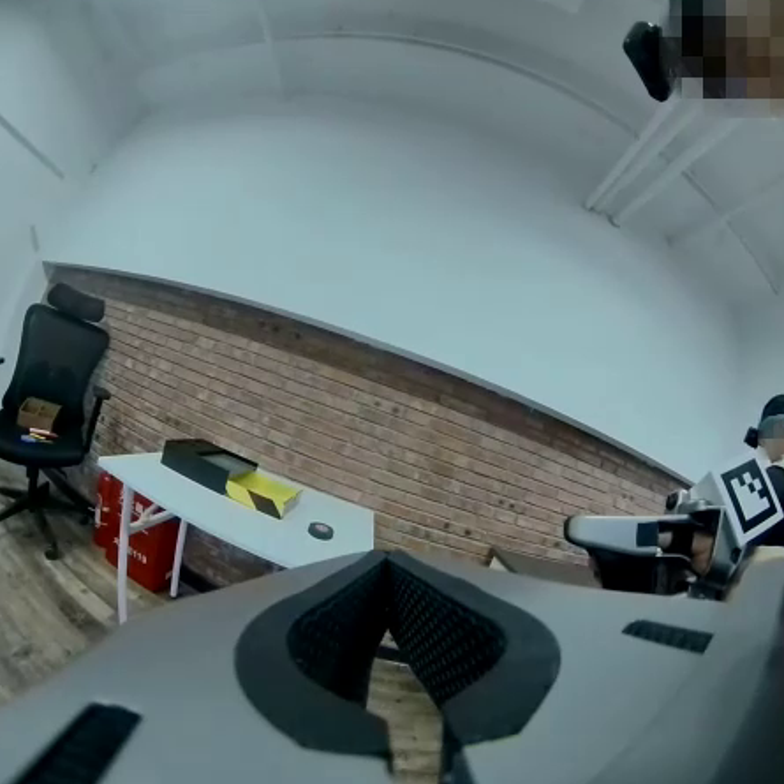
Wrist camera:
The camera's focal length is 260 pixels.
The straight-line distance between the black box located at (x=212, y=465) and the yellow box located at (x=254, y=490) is 18 cm.
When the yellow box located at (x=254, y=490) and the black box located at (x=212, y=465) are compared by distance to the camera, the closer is the black box.
